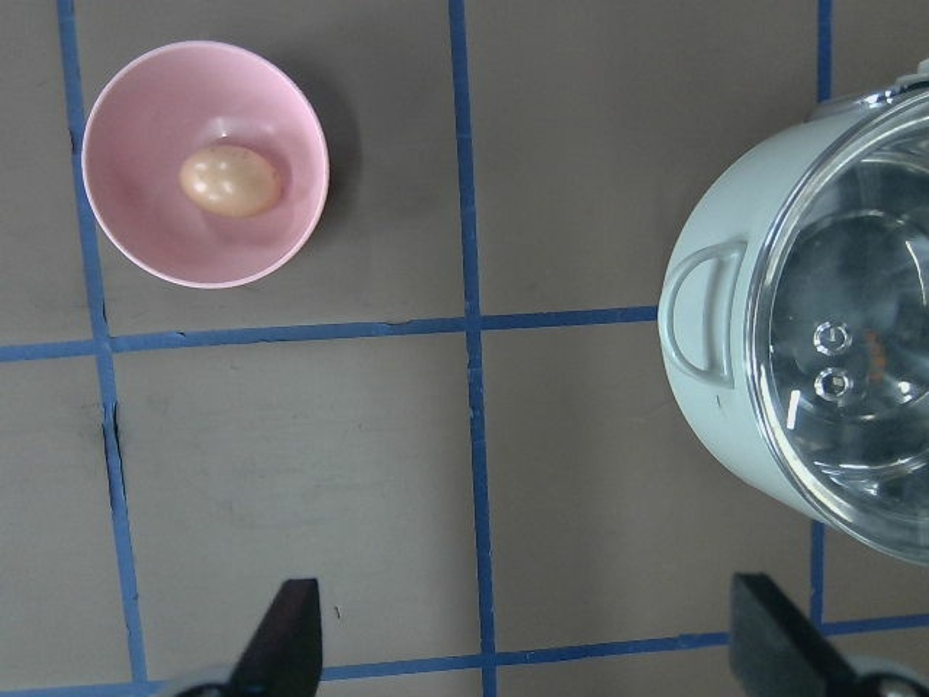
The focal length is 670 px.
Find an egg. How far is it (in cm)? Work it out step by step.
Pixel: (227, 180)
Edge pixels: (179, 181), (279, 181)
Size in pixels = 279 - 179 = 100 px
Actual size ≈ 5.8 cm
Distance = focal length × actual size / size in pixels = 670 × 5.8 / 100 = 38.9 cm
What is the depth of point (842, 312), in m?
0.426
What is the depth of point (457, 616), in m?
0.467
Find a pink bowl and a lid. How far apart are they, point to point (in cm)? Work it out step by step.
Pink bowl: pixel (192, 95), depth ≈ 39.5 cm
Lid: pixel (836, 340), depth ≈ 42.7 cm
Difference across the image ≈ 42.2 cm
Depth difference = 42.7 - 39.5 = 3.2 cm
Distance = √(difference across the image² + depth difference²) = √(42.2² + 3.2²) = 42.3 cm
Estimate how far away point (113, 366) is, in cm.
43.2
